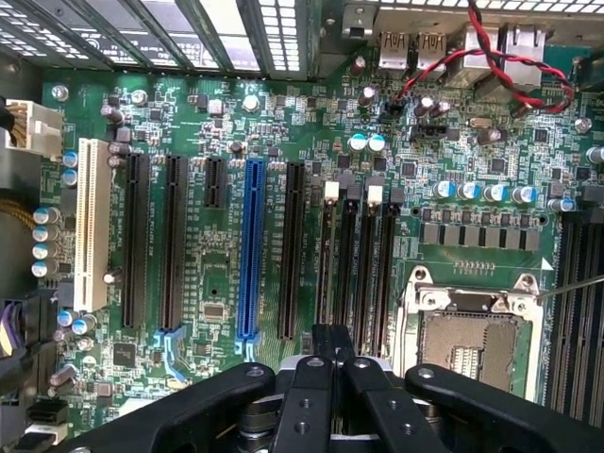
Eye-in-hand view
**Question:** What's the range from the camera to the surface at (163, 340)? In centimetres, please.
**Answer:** Approximately 18.6cm.

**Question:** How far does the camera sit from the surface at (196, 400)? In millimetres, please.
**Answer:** Approximately 88mm.

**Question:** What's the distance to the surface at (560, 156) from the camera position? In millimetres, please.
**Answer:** Approximately 191mm.

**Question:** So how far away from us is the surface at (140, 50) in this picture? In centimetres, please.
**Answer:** Approximately 17.0cm.

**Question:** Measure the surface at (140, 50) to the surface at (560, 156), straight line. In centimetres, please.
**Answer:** Approximately 21.4cm.

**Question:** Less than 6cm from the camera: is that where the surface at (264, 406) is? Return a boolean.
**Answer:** False

